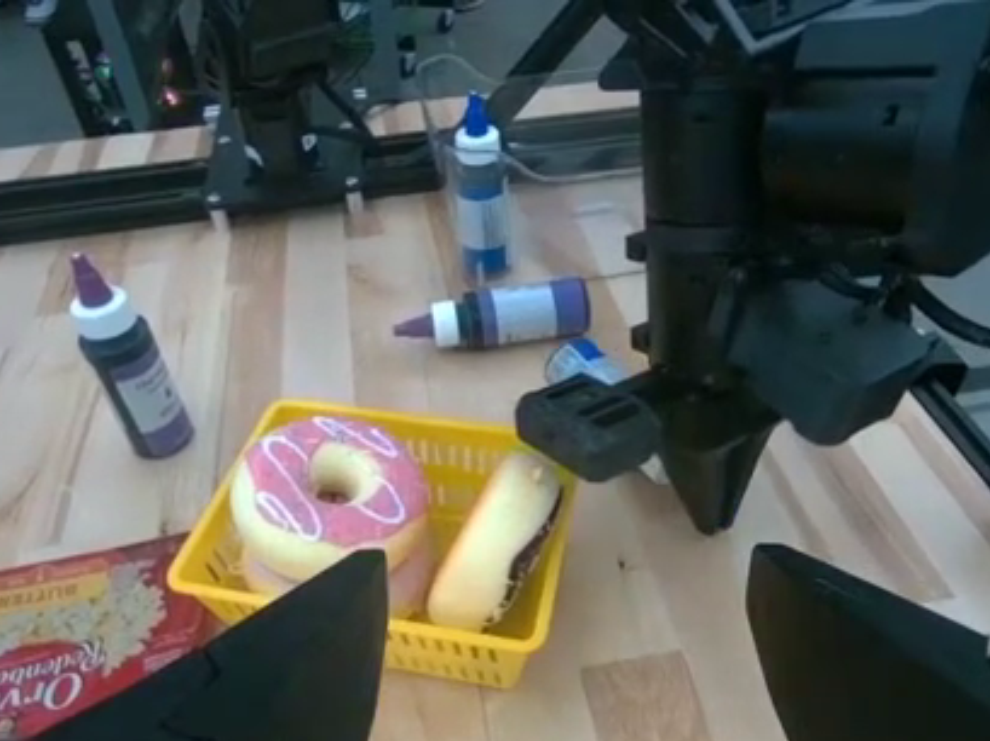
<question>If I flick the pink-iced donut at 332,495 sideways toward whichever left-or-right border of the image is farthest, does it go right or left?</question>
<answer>right</answer>
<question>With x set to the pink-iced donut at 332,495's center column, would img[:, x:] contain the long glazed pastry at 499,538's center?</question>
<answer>yes</answer>
